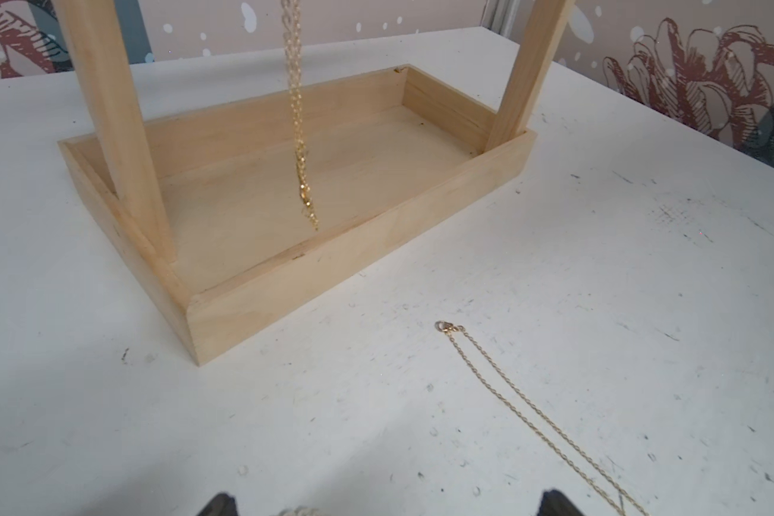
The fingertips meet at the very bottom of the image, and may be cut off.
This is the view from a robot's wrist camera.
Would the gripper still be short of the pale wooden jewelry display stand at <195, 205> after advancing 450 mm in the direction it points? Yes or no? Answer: no
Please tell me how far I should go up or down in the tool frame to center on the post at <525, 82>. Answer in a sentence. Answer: The up/down move of the end effector in its own frame that lines it up with the post at <525, 82> is 77 mm up.
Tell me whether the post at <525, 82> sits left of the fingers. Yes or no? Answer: no
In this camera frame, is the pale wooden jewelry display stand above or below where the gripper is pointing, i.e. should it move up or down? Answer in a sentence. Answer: It has to go up to point at the pale wooden jewelry display stand.
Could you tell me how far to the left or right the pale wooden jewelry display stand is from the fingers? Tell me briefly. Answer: 124 mm to the left, roughly.
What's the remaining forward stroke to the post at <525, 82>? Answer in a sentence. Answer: It's 274 mm.
